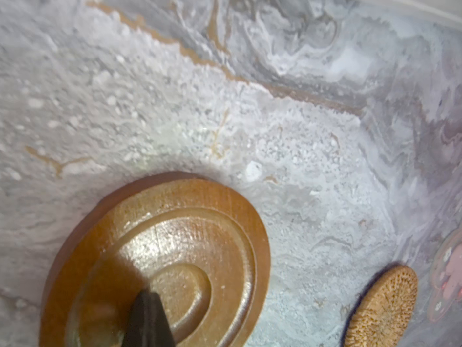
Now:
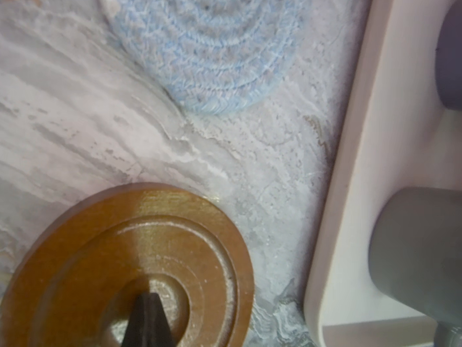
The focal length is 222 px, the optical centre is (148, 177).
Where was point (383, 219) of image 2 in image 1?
out of view
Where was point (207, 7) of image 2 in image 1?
out of view
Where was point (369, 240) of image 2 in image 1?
out of view
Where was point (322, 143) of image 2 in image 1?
out of view
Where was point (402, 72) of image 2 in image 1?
out of view
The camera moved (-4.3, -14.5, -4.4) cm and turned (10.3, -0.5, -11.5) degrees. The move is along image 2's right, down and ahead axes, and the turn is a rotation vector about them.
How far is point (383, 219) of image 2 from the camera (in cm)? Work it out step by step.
Match in image 1: out of view, so can't triangulate
Depth by eye: about 14.8 cm
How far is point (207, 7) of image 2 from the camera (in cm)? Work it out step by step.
Match in image 1: out of view, so can't triangulate
Depth by eye: about 9.3 cm
